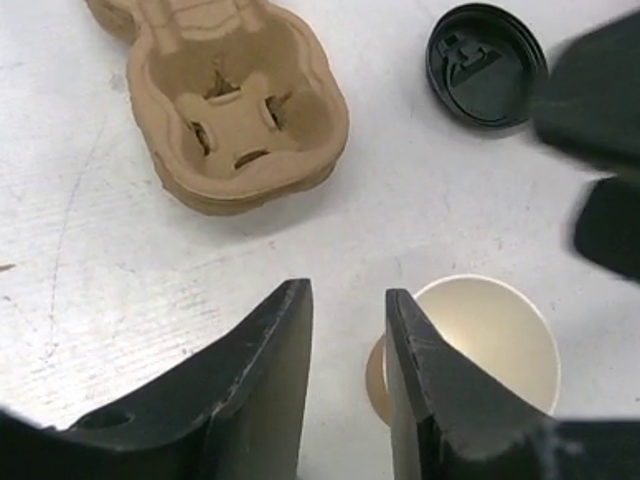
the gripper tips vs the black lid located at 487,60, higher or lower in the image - Lower
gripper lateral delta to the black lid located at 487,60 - 8 cm right
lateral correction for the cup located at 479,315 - Right
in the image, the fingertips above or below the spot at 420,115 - Below
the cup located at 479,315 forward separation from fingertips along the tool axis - 10 cm
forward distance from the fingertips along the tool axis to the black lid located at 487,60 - 30 cm
